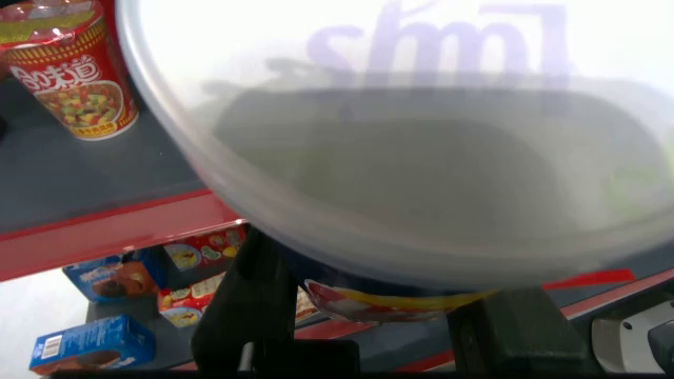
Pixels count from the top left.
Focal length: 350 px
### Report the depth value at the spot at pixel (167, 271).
63.0 cm

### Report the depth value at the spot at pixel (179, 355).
58.4 cm

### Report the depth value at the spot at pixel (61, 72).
27.2 cm

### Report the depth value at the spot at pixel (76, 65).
27.5 cm

